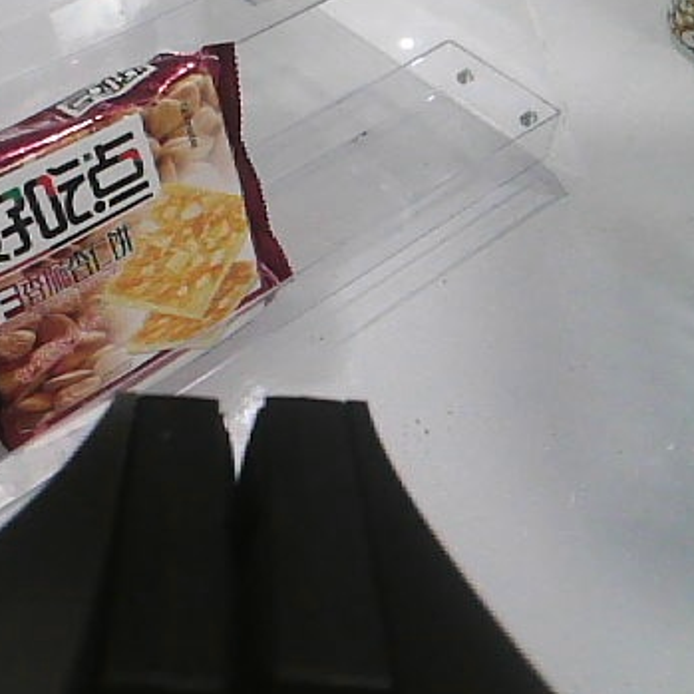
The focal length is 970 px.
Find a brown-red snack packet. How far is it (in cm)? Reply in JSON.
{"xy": [92, 241], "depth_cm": 36.0}
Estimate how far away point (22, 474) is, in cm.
38.7
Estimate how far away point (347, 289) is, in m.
0.458
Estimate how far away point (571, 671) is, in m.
0.344
